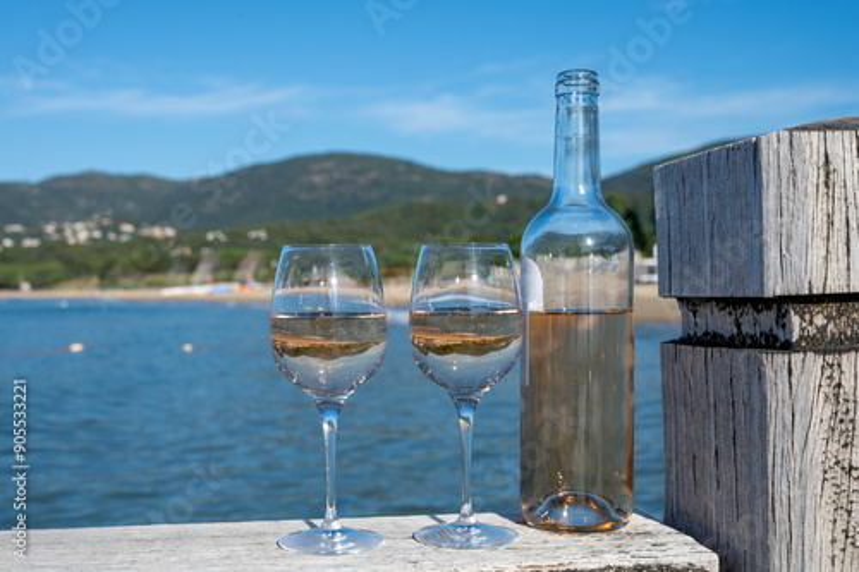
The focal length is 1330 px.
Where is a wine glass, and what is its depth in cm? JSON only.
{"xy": [327, 354], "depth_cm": 84.7}
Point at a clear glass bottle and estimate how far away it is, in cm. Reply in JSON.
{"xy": [578, 335], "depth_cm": 89.1}
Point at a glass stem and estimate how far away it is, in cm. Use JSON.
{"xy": [466, 461], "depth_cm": 85.4}
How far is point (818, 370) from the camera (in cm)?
82.3
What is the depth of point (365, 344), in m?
0.849
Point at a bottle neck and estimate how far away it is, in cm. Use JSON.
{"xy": [576, 150], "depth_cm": 92.1}
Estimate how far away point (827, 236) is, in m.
0.820
